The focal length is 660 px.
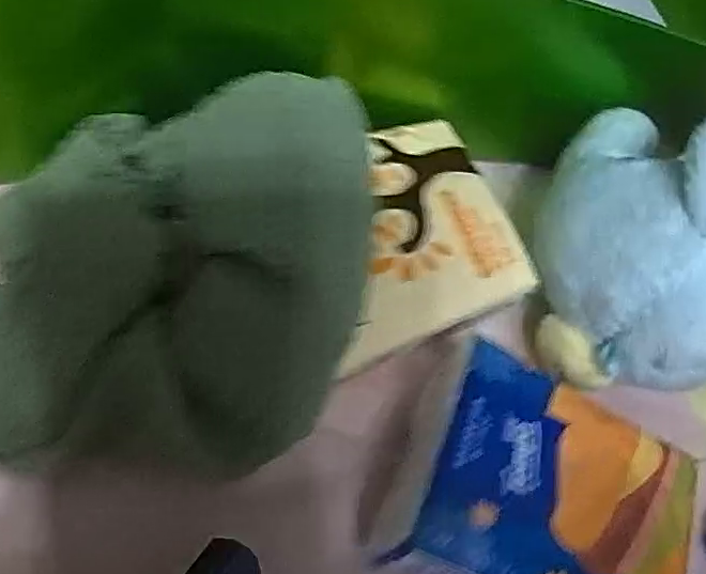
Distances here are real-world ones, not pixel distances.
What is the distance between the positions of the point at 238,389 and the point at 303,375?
1.2 centimetres

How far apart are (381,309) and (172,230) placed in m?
0.046

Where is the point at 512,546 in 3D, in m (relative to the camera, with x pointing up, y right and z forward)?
(-0.050, 0.030, 0.118)

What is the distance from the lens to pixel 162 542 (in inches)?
4.68

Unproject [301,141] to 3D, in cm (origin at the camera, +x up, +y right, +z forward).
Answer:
(2.7, -1.0, 12.1)

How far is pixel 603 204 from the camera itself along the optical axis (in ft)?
0.477

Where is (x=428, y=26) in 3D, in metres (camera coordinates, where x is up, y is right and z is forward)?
(0.057, 0.014, 0.136)

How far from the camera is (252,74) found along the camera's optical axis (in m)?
0.137

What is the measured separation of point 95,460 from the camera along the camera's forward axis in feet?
0.399

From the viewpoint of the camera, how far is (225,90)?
0.409 feet

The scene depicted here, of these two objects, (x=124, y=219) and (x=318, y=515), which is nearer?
(x=124, y=219)

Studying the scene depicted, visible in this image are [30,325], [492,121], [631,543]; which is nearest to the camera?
[30,325]

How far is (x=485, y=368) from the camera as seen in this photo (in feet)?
0.441

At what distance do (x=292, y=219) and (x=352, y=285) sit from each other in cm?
1.6

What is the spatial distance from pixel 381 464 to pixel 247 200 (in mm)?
66

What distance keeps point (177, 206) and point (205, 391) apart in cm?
3.3

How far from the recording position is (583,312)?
0.489 feet

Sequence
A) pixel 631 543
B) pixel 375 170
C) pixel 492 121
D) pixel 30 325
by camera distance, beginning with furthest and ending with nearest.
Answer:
pixel 492 121, pixel 375 170, pixel 631 543, pixel 30 325

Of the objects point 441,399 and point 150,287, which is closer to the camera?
point 150,287

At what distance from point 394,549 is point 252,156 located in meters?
0.078

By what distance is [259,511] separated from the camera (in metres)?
0.129

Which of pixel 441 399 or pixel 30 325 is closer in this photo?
pixel 30 325

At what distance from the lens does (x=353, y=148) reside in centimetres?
12.3
